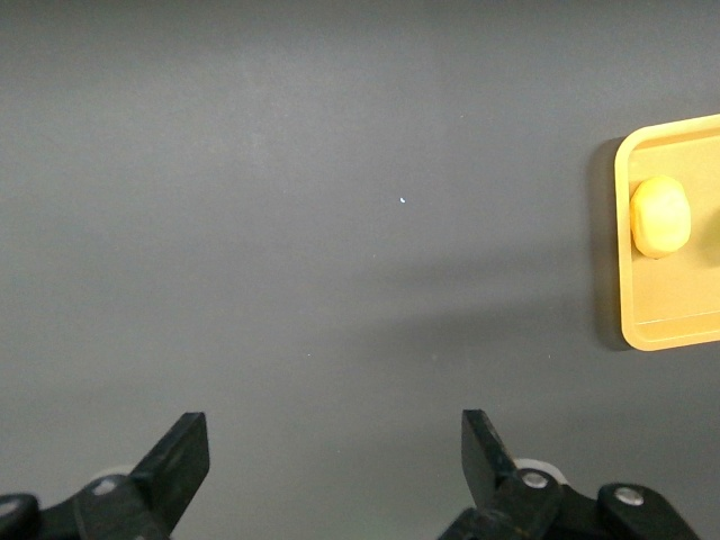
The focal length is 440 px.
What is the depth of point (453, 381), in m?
0.564
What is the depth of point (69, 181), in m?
0.509
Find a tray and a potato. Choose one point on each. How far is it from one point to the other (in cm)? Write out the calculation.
Tray: at (664, 329), depth ≈ 53.5 cm
Potato: at (658, 217), depth ≈ 47.0 cm
Gap across the image ≈ 13.9 cm
Depth gap = 53.5 - 47.0 = 6.5 cm
Straight-line distance = √(gap across the image² + depth gap²) = √(13.9² + 6.5²) = 15.3 cm
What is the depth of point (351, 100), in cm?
49.0
